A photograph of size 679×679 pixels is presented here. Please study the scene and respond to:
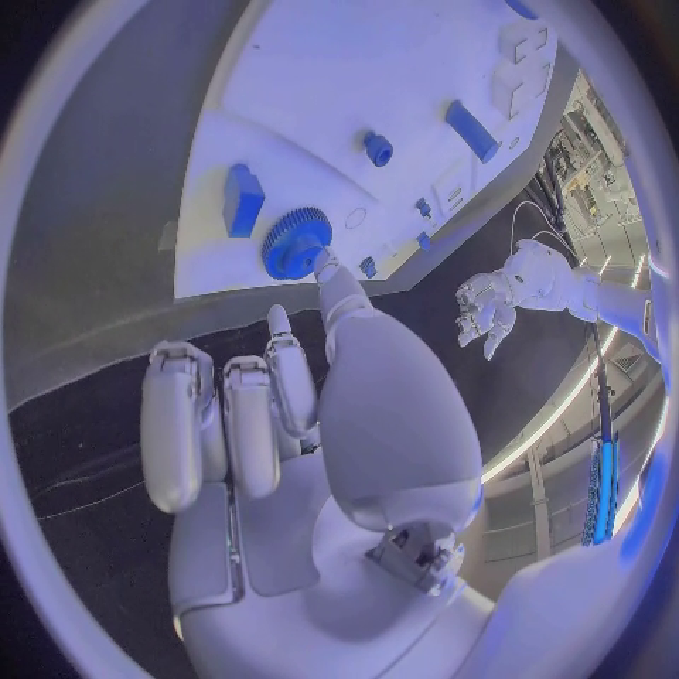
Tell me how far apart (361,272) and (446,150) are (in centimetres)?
18.7

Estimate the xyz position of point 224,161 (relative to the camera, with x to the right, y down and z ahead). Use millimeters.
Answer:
(-53, -69, 68)

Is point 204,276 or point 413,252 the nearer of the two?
point 204,276

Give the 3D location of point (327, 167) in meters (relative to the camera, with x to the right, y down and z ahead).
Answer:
(-0.004, -0.089, 0.104)

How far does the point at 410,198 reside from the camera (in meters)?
0.185

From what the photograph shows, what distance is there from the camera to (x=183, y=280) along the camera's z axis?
108mm

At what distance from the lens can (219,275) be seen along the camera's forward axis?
130 mm

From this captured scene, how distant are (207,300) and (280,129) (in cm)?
13.5

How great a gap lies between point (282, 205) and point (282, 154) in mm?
32

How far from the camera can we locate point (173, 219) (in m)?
0.076

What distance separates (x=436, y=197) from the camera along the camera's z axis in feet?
0.654

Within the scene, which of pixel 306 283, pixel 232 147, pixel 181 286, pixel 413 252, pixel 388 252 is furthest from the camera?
pixel 413 252

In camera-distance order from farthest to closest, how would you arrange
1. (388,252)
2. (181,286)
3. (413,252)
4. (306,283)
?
(413,252)
(388,252)
(306,283)
(181,286)

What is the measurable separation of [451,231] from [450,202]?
0.202 metres

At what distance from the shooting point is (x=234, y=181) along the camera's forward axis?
6.9cm

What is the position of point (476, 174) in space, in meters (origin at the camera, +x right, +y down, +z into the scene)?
(0.204, -0.190, 0.189)

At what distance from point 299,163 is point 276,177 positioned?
0.048ft

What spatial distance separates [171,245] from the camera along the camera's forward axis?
0.086m

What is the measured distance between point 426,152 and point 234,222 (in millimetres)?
147

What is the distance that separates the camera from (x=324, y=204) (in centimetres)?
13.2

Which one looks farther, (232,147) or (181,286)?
(181,286)

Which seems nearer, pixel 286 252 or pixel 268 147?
pixel 268 147

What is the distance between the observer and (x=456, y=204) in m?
0.234
